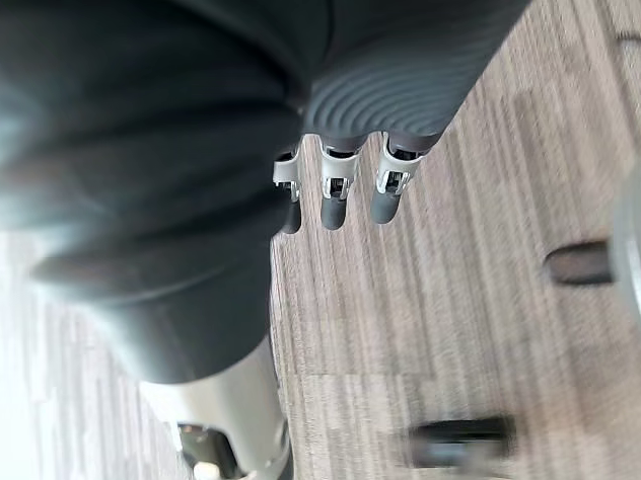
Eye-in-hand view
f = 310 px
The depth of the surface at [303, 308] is 70.5 cm.
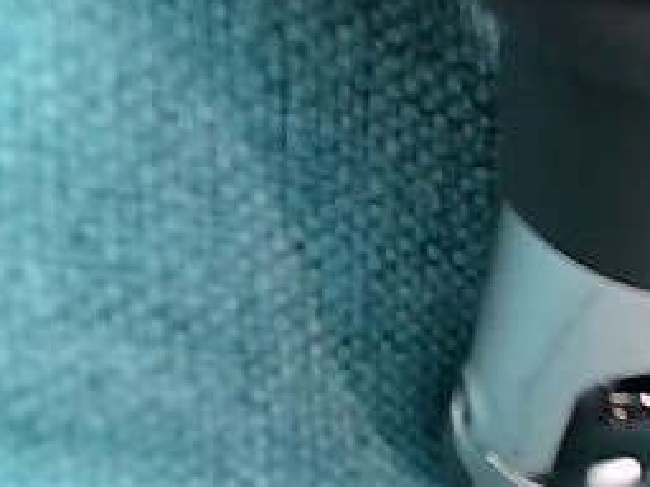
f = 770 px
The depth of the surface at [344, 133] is 9.5 cm.
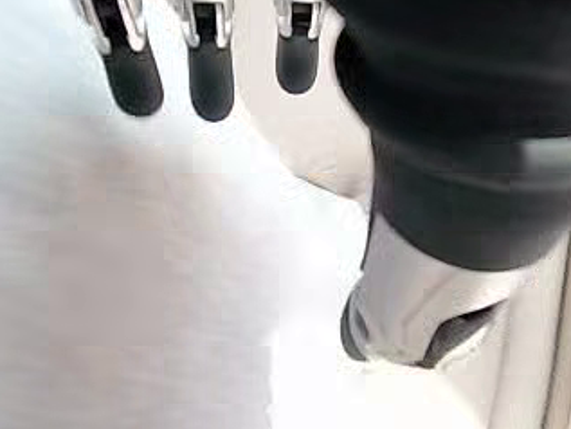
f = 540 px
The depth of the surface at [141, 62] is 13.3 cm.
